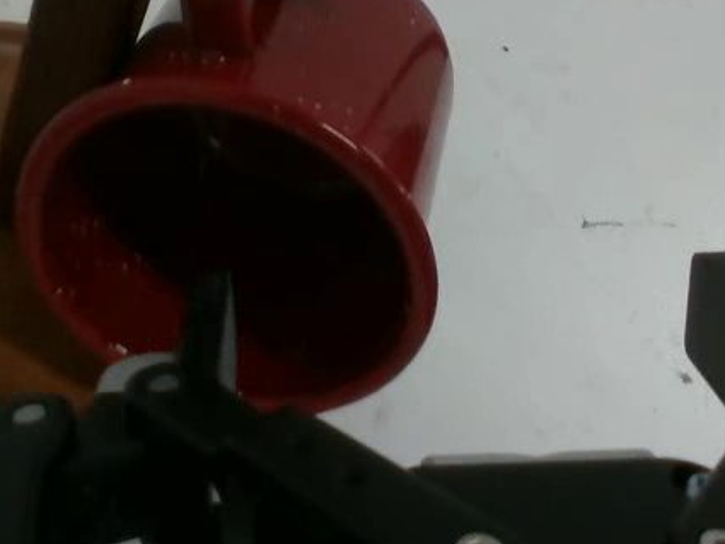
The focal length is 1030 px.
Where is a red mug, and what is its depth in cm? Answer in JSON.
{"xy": [263, 144], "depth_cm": 30.5}
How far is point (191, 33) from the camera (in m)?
0.228
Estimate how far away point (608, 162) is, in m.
0.477
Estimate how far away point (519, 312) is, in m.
0.396
